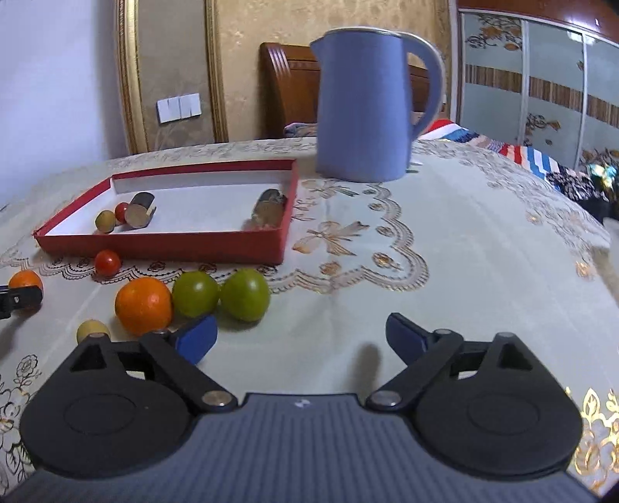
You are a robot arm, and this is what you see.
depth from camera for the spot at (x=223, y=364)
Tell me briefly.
About 16.0 cm from the camera.

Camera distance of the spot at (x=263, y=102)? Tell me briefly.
Roughly 123.8 cm from the viewpoint.

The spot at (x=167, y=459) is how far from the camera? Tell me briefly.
About 3.6 cm from the camera.

